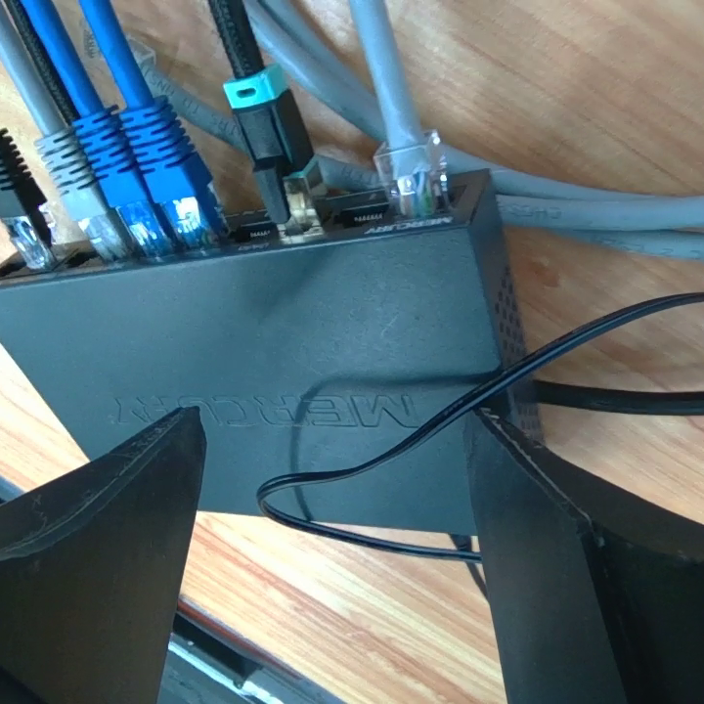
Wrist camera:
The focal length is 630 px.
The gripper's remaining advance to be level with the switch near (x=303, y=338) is 1.8 cm.
